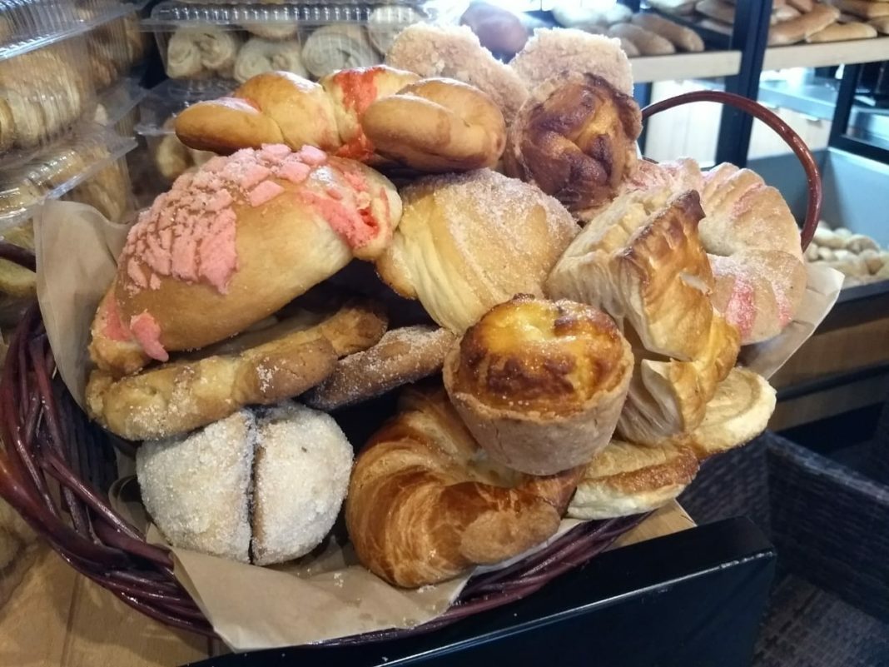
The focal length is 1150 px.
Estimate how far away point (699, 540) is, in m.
0.513
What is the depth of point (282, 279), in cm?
47.7
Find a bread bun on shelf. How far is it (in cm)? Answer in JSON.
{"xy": [237, 249], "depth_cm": 46.9}
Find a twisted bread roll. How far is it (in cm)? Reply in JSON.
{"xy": [355, 119], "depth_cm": 52.7}
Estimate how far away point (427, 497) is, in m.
0.466
